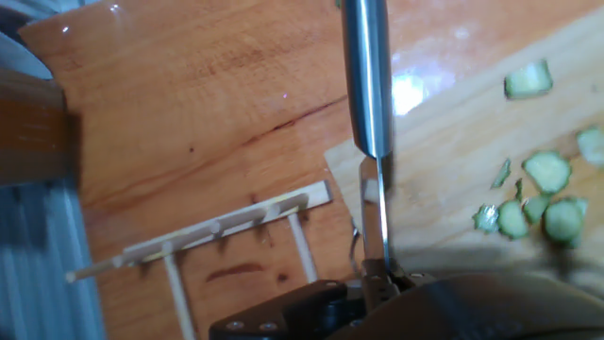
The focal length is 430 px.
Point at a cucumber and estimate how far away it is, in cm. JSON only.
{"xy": [545, 166], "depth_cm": 33.2}
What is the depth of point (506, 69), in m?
0.344
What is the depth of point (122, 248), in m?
0.444
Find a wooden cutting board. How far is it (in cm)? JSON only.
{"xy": [470, 128], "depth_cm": 35.0}
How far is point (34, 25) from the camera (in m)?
0.468
